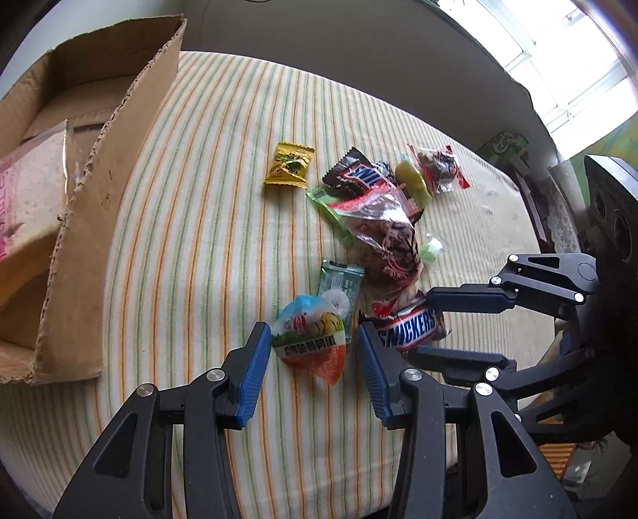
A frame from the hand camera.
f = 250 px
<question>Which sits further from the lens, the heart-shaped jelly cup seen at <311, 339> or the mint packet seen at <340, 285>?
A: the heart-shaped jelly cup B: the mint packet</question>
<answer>B</answer>
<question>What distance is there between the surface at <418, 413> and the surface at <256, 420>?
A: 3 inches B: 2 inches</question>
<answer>A</answer>
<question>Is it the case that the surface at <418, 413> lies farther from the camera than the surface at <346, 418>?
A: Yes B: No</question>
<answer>B</answer>
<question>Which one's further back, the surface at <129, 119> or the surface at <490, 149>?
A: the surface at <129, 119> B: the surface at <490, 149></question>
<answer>B</answer>
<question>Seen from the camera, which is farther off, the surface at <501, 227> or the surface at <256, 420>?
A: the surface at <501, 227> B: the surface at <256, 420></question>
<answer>A</answer>
